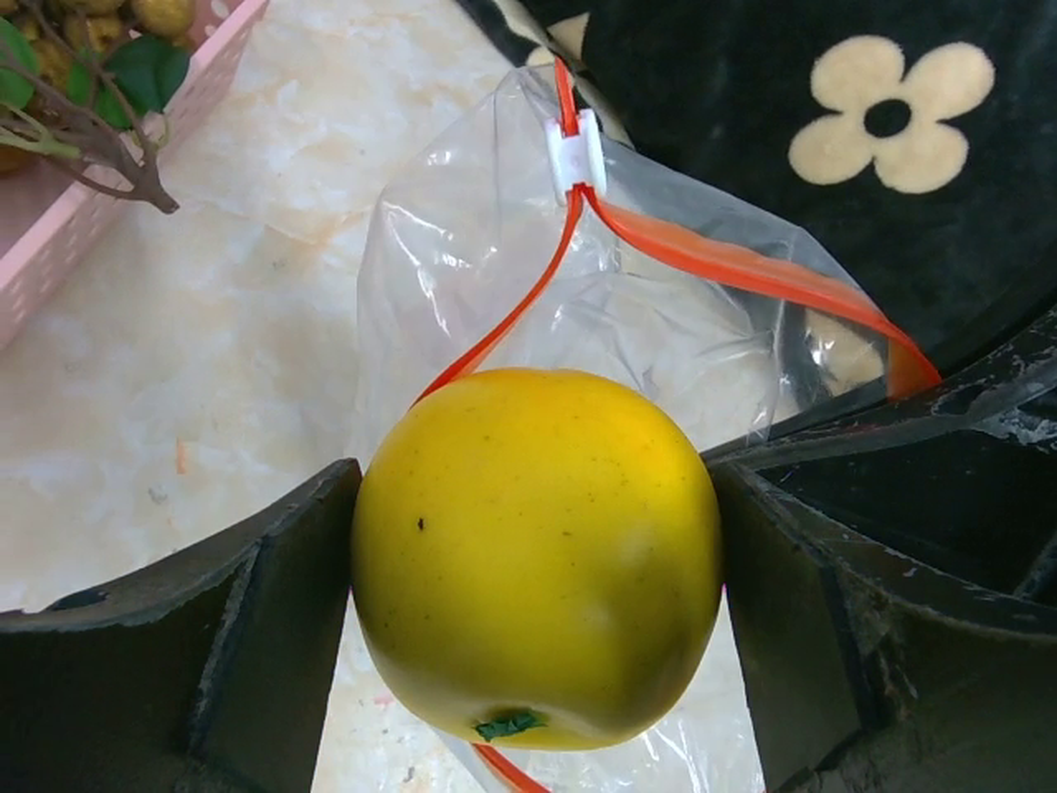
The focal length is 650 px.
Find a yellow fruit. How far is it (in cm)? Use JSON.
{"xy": [537, 519], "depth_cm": 10.7}
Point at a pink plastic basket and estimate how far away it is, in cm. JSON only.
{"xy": [53, 218], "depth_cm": 19.6}
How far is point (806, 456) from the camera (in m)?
0.144
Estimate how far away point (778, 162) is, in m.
0.411
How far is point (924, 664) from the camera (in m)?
0.067
